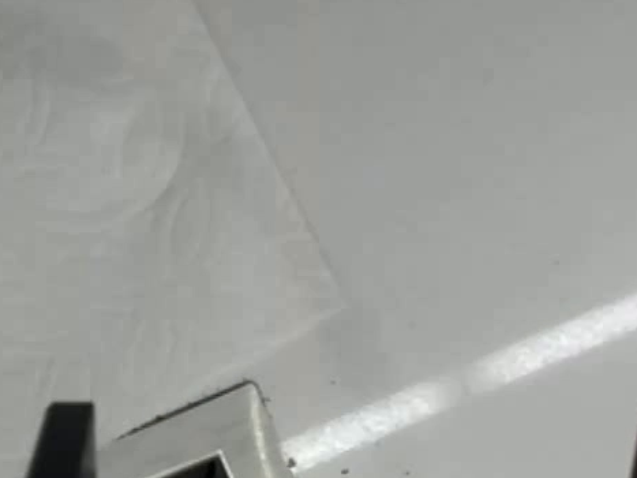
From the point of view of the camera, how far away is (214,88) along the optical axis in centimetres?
27.3

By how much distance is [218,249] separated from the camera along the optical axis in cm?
28.1

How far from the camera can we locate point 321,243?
28.9 centimetres

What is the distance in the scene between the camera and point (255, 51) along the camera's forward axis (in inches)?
10.82

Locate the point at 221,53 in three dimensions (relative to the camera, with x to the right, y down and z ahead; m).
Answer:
(-0.027, -0.049, 0.272)

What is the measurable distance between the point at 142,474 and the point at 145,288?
2.20 inches

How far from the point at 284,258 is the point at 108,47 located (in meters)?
0.076

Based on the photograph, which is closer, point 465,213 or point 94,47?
point 94,47

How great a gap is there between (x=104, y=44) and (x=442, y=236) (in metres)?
0.110

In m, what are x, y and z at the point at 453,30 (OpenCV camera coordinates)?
(0.035, -0.056, 0.288)

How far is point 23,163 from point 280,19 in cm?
7.8

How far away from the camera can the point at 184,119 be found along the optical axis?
0.272 metres

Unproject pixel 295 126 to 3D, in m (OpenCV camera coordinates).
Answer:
(-0.007, -0.031, 0.281)

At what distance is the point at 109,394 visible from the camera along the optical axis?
0.279m

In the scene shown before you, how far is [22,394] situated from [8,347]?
14mm

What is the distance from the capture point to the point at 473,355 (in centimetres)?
30.7

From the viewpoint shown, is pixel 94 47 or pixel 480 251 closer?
pixel 94 47

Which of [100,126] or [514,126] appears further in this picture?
[514,126]

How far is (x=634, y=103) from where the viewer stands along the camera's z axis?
306 millimetres

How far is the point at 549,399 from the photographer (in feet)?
1.036

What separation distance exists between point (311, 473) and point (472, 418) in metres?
0.052
